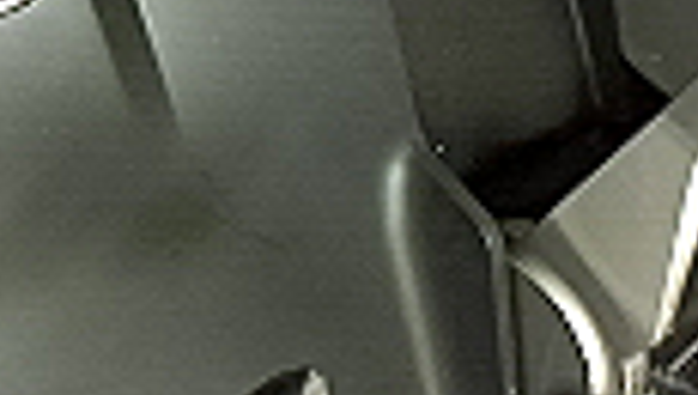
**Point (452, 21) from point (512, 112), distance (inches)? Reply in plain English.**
The segment joining point (452, 21) and point (512, 112) has a length of 3.0 inches.

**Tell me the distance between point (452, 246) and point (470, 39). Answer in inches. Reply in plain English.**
The actual distance between point (452, 246) and point (470, 39) is close to 5.7 inches.

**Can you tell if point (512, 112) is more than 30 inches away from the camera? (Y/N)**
N

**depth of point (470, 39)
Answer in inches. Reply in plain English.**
The distance between the camera and point (470, 39) comes out to 13.6 inches.

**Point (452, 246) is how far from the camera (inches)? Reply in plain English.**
Along the camera's viewing axis, point (452, 246) is 11.0 inches out.

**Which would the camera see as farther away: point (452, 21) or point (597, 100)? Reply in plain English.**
Seen from the camera, of point (452, 21) and point (597, 100) the further one is point (597, 100).

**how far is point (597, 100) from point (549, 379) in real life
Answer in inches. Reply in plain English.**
The distance separating point (549, 379) and point (597, 100) is roughly 8.7 inches.

